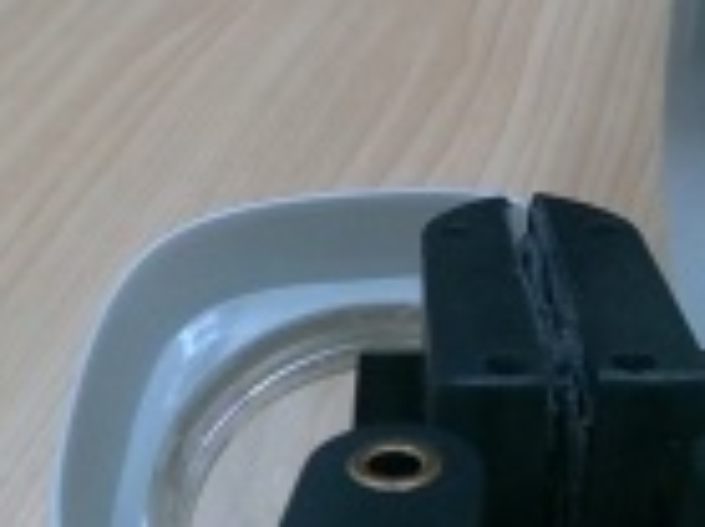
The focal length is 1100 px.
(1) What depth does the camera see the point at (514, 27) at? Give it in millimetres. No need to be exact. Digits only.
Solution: 373
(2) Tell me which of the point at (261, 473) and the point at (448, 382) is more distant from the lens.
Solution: point at (261, 473)
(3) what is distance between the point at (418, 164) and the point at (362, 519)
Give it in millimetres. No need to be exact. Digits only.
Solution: 267
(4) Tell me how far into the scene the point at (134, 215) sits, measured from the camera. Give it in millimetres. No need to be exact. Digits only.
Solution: 338
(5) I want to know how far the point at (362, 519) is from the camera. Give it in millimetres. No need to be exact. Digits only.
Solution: 72
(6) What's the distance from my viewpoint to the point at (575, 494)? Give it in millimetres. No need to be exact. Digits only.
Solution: 86
